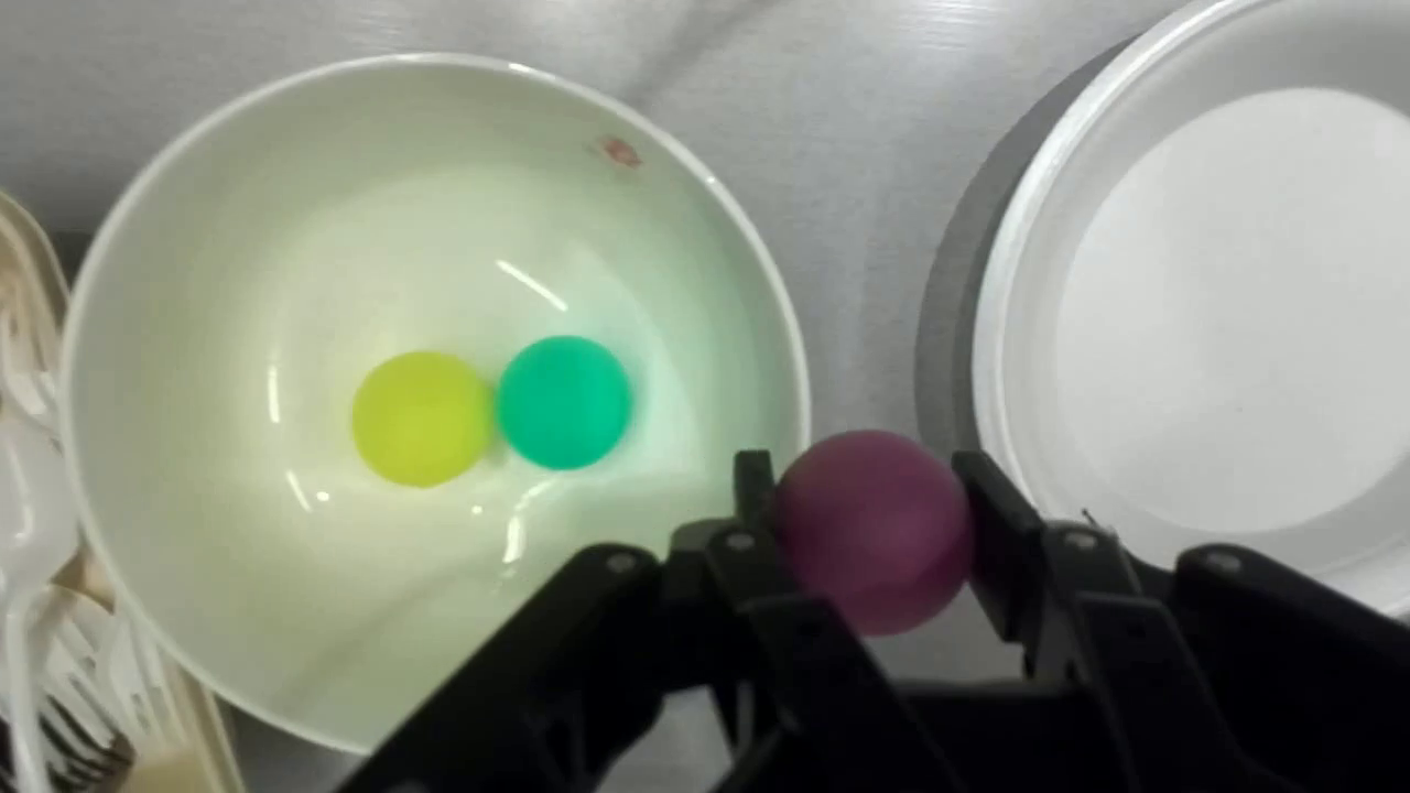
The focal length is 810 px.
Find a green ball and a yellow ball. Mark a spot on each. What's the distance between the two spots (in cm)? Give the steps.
Green ball: at (564, 401), depth ≈ 23.2 cm
Yellow ball: at (421, 419), depth ≈ 23.5 cm
Gap in the image plane ≈ 4.3 cm
Depth gap = 23.5 - 23.2 = 0.3 cm
Straight-line distance = √(gap in the image plane² + depth gap²) = √(4.3² + 0.3²) = 4.3 cm
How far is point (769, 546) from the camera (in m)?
0.126
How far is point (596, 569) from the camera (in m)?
0.117
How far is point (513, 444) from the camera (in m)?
0.238
